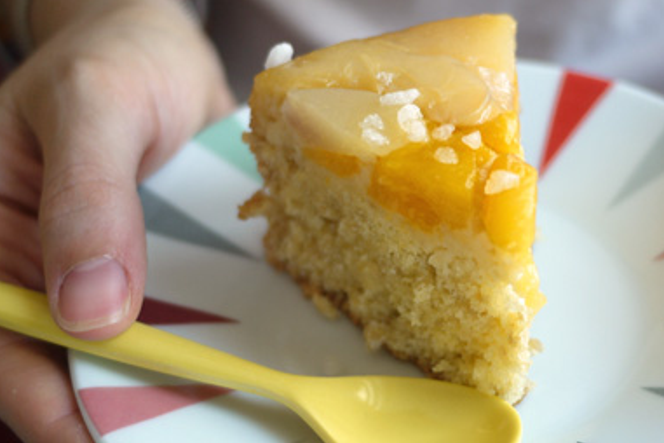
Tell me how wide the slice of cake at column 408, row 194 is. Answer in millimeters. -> 66 mm
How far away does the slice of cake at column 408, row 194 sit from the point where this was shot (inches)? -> 13.5 in
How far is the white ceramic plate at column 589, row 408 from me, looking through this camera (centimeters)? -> 33.9 cm
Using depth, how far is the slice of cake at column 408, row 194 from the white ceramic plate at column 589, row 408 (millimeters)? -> 65 mm
